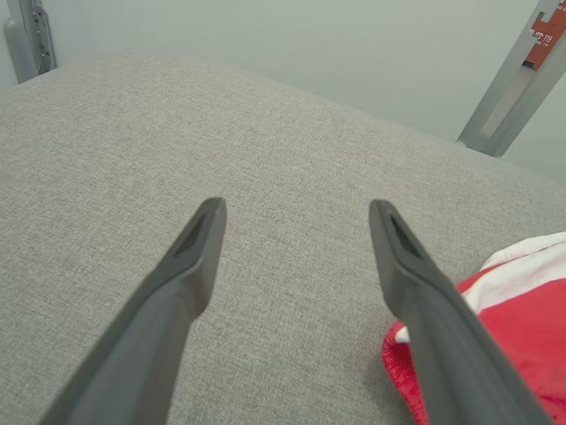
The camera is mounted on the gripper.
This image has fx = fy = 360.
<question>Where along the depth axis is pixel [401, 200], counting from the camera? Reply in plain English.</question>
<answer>About 30.7cm from the camera.</answer>
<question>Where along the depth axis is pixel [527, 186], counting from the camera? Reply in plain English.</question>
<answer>About 37.7cm from the camera.</answer>
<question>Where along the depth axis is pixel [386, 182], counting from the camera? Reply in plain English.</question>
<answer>About 32.2cm from the camera.</answer>
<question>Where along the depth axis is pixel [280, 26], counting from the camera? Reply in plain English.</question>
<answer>About 67.0cm from the camera.</answer>
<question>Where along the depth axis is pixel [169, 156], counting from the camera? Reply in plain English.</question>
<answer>About 29.2cm from the camera.</answer>
